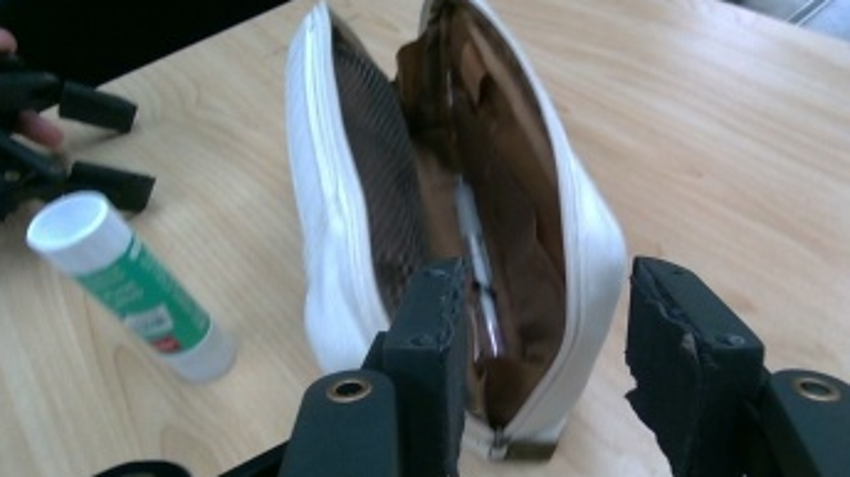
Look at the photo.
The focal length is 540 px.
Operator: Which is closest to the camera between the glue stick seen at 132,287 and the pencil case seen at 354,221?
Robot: The pencil case.
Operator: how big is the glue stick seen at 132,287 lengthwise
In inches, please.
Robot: 3.8 in.
